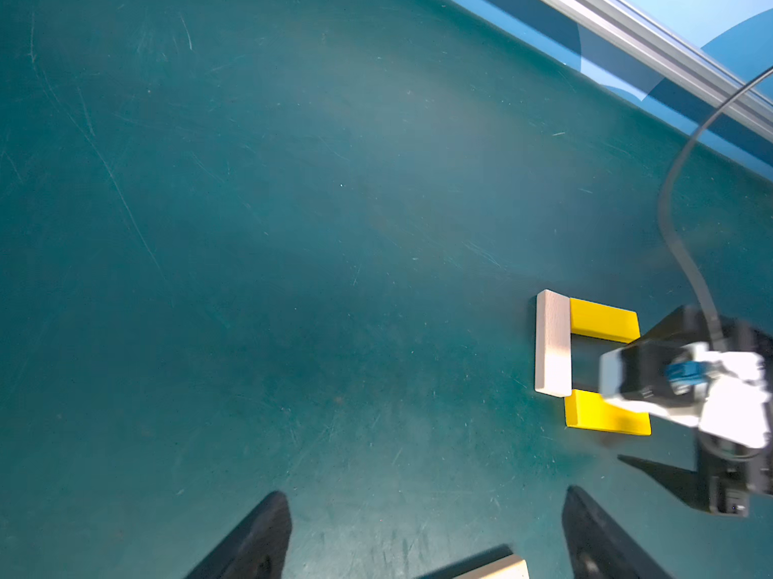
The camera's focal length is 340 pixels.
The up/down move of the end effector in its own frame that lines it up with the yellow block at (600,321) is 82 millimeters down.
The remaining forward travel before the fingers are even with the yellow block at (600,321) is 206 millimeters.
